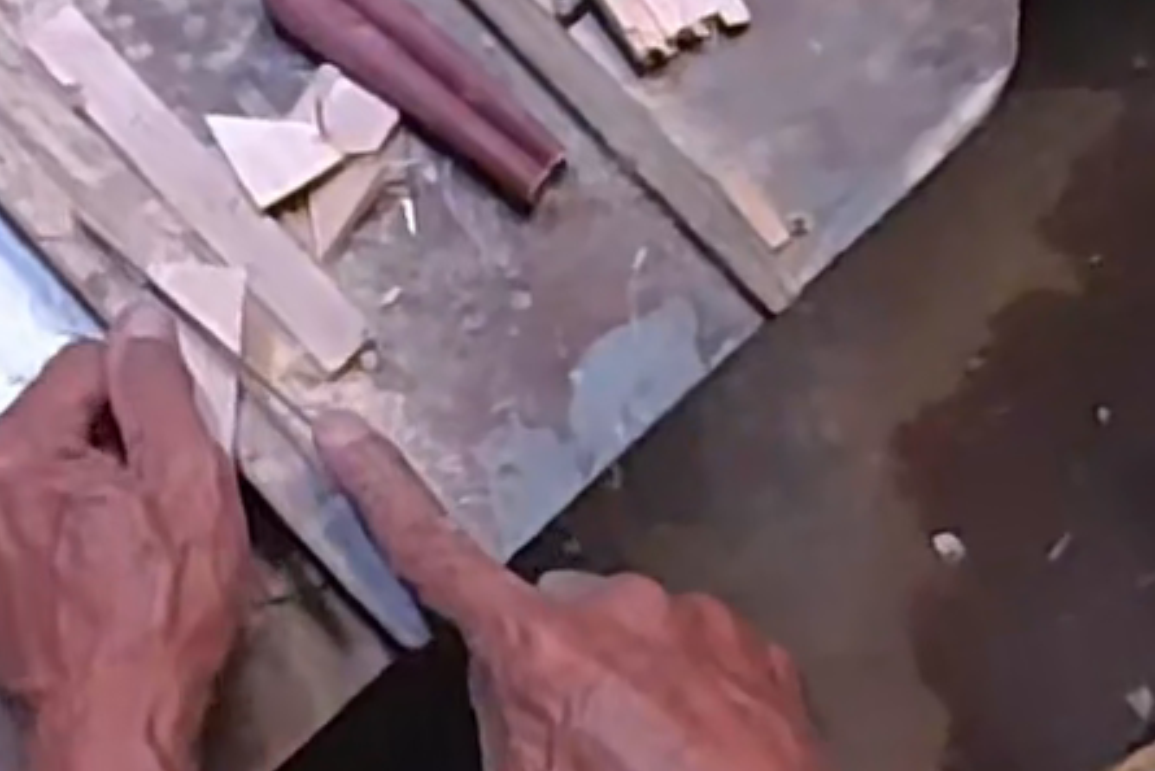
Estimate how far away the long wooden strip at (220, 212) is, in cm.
46.8
